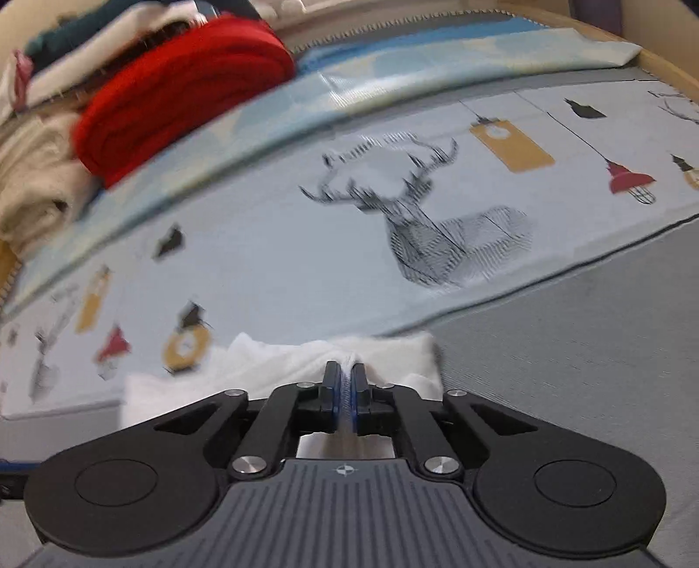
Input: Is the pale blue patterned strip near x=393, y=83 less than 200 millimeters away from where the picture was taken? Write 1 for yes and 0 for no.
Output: 0
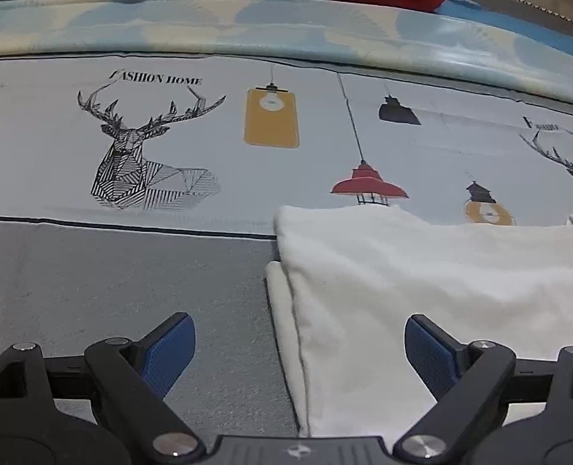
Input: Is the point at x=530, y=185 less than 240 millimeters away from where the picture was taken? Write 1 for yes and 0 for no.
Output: 0
